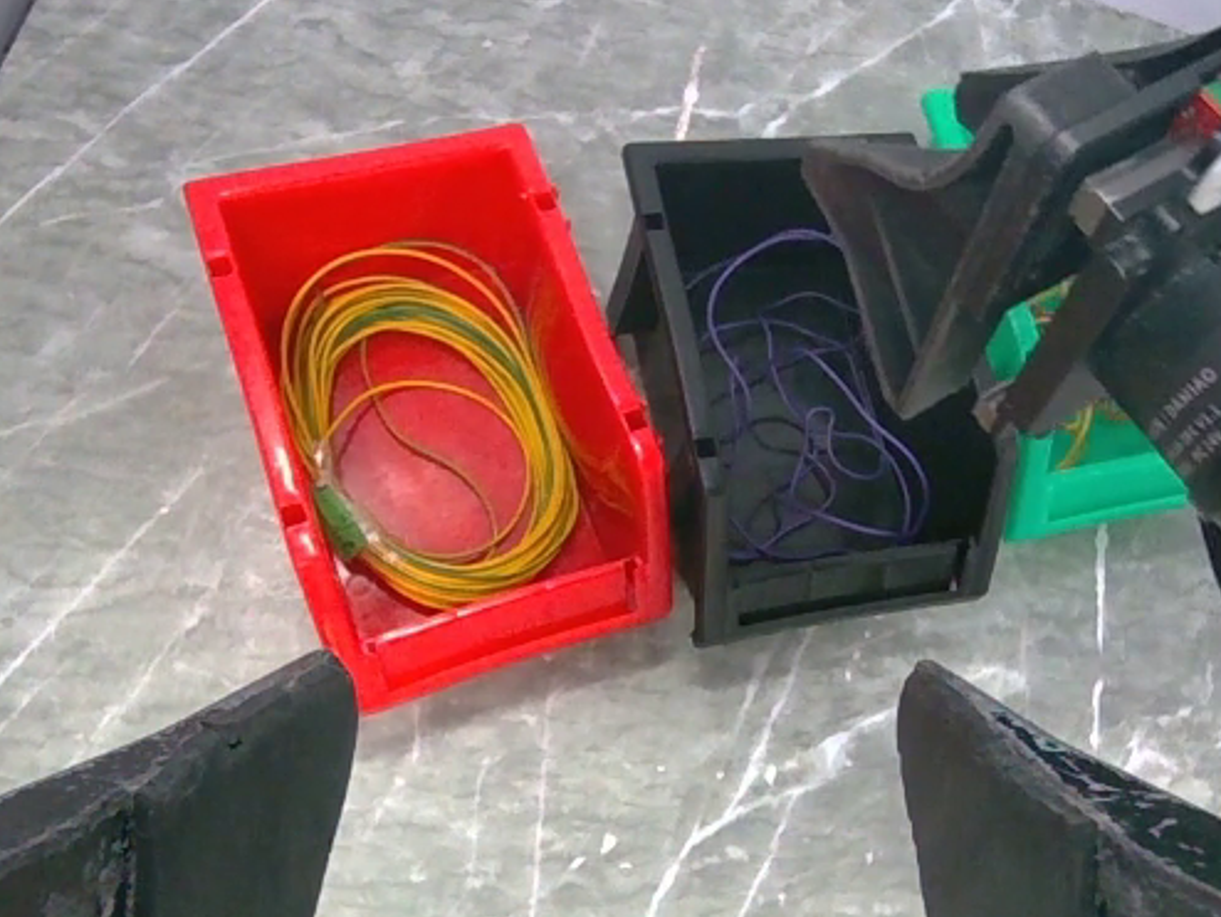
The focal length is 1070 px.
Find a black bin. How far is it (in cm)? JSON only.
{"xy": [718, 186], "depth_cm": 41.1}
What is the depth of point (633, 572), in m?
0.375
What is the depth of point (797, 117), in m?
0.515
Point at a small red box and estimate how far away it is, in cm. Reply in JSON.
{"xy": [456, 191], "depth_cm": 39.1}
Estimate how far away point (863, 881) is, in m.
0.404
